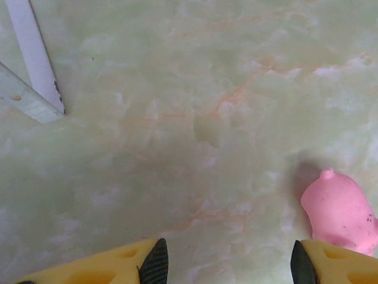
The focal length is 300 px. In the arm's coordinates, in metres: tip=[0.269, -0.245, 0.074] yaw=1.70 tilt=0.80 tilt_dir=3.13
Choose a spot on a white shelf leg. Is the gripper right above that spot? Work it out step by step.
White shelf leg: at (28, 45)
Spot straight below the gripper: (215, 232)
Error right in the picture ≈ -0.106 m
Error up in the picture ≈ 0.097 m
Picture right, in the arm's axes = (cos(yaw), sin(yaw)) = (cos(1.70), sin(1.70)) = (-0.129, 0.992)
Picture up, in the arm's axes = (-sin(yaw), cos(yaw)) = (-0.992, -0.129)
Move = error right × picture right + error up × picture up = -0.106 × (-0.129, 0.992) + 0.097 × (-0.992, -0.129) = (-0.083, -0.118) m
Target = tip + move = (0.269, -0.245) + (-0.083, -0.118) = (0.186, -0.363) m
Distance to move = √((-0.083)² + (-0.118)²) = 0.144 m
Lined up (within 0.02 m)? 0.144 ≥ 0.02, so no
